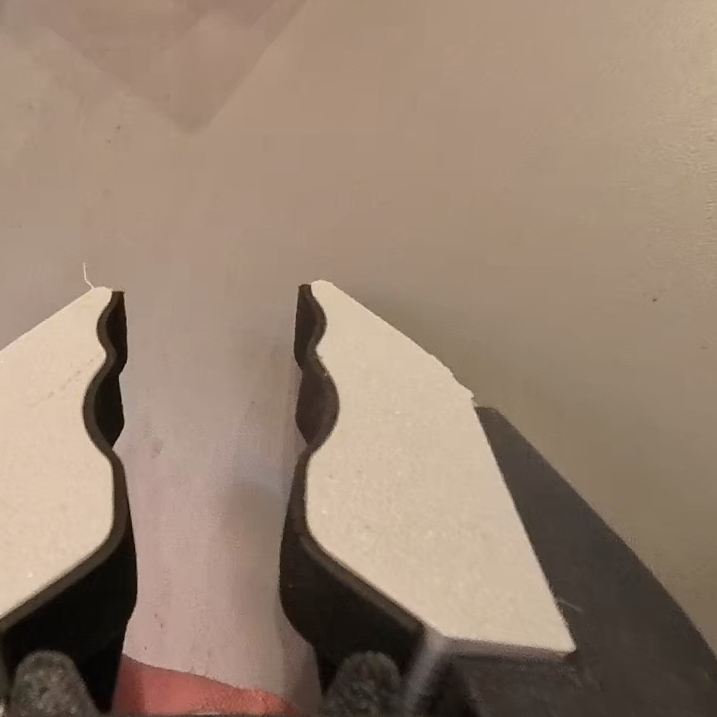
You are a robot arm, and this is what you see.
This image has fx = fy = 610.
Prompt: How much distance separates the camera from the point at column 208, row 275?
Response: about 16.7 centimeters

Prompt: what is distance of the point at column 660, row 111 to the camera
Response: about 14.6 centimeters

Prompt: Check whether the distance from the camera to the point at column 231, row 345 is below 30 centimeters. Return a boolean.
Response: true

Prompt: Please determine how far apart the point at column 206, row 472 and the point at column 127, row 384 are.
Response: about 3.7 centimeters

